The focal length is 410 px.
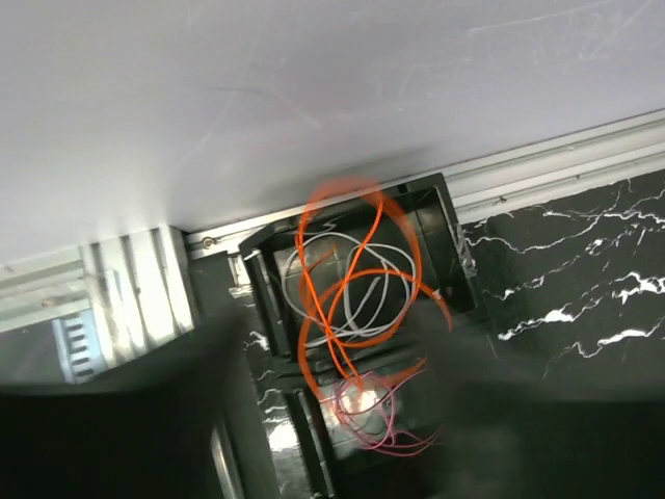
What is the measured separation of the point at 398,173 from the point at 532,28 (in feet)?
0.716

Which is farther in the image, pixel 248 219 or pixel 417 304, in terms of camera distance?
pixel 248 219

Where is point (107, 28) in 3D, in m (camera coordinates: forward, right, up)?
(0.133, -0.075, 0.075)

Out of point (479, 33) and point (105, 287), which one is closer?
point (479, 33)

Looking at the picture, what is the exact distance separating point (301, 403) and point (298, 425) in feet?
0.066

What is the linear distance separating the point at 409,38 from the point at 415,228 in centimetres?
22.2

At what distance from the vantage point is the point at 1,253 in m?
0.345

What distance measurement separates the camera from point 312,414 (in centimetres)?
34.0

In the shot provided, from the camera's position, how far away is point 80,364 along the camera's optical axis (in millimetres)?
377

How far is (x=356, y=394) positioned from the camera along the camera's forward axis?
0.378 m

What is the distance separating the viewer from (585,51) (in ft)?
0.793

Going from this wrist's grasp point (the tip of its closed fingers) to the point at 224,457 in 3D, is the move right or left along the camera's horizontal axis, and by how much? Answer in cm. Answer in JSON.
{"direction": "left", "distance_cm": 2.6}

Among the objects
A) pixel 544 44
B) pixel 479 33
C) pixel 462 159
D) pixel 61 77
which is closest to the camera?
pixel 61 77

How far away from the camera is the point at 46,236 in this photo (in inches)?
13.01

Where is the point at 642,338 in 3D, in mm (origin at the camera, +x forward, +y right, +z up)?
(388, 299, -82)

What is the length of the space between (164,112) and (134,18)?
0.064m

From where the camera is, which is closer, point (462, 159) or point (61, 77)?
point (61, 77)

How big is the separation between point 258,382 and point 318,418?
0.220 ft

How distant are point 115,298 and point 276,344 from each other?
6.61 inches

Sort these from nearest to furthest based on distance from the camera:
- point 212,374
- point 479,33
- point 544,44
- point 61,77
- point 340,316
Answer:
point 212,374
point 61,77
point 479,33
point 544,44
point 340,316

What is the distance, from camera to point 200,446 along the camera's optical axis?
81 millimetres

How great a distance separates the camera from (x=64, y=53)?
13.9 centimetres

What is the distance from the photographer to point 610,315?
389mm

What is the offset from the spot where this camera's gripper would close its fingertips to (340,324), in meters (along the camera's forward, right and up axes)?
(0.232, 0.008, -0.048)

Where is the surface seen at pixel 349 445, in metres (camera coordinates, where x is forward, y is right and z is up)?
(0.374, 0.014, -0.178)

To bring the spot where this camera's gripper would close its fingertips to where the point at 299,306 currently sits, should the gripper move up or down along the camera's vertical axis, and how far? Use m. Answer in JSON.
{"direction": "down", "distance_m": 0.031}

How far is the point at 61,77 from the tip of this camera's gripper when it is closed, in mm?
132
